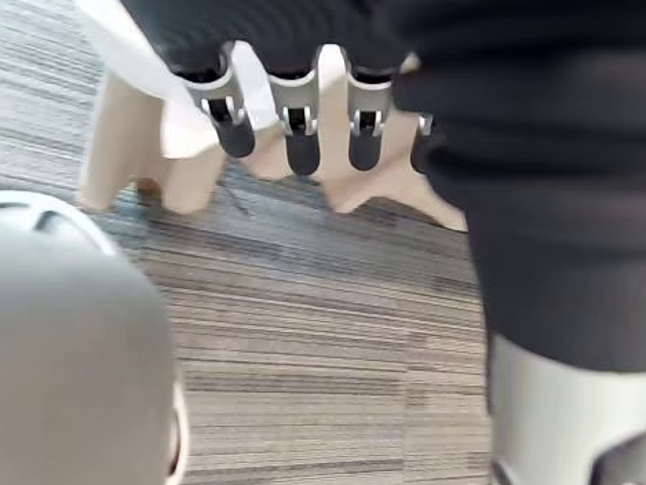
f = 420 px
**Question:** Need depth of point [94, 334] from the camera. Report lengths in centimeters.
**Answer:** 16.0 cm

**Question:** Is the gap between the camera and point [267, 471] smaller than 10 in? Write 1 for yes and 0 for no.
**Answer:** 0

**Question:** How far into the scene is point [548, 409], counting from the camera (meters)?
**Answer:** 0.062 m

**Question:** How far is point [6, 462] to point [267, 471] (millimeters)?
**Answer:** 518 mm

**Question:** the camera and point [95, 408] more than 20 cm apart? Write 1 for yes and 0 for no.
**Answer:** 0

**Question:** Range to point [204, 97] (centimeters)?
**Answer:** 13.8 cm

